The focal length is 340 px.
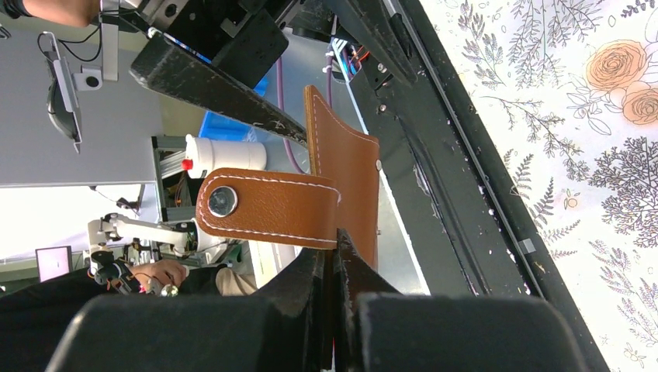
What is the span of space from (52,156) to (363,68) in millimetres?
2144

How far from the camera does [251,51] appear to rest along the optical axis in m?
0.191

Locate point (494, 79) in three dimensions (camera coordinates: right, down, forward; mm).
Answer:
(170, -116, 348)

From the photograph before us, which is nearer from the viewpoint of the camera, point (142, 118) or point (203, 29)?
point (203, 29)

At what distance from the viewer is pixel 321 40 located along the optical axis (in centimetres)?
43.0

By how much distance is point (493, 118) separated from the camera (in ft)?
1.152

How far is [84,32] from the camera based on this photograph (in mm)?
689

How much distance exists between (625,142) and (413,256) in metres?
0.251

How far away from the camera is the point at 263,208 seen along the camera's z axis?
3.67 inches

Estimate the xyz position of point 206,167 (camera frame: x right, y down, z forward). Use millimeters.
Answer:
(-261, -46, 699)

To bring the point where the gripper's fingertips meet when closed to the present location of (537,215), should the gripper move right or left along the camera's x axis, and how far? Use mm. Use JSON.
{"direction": "right", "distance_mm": 199}

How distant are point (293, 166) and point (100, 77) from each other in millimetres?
473

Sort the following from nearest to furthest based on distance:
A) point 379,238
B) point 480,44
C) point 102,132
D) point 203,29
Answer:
1. point 203,29
2. point 480,44
3. point 379,238
4. point 102,132

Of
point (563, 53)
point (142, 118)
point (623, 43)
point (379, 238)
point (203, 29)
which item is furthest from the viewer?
point (142, 118)

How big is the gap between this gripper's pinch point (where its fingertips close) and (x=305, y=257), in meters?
0.046

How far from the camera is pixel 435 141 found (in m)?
0.409

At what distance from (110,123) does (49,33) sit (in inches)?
72.02

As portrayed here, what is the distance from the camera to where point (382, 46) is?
18.2 centimetres

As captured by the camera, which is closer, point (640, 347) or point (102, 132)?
point (640, 347)

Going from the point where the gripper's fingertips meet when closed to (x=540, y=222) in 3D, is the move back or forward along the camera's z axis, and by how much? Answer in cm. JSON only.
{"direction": "forward", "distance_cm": 17.0}

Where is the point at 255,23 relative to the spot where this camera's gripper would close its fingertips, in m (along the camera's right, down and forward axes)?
(-0.039, -0.106, 0.026)

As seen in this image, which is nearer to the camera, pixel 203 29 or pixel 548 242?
pixel 203 29

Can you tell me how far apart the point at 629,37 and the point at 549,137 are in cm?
9.1

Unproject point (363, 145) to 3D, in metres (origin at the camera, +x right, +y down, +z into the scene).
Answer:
(0.017, -0.025, 0.186)

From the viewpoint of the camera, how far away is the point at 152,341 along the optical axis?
0.102 ft

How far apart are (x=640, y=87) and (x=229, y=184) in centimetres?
32.4

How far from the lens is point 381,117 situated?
0.475 metres
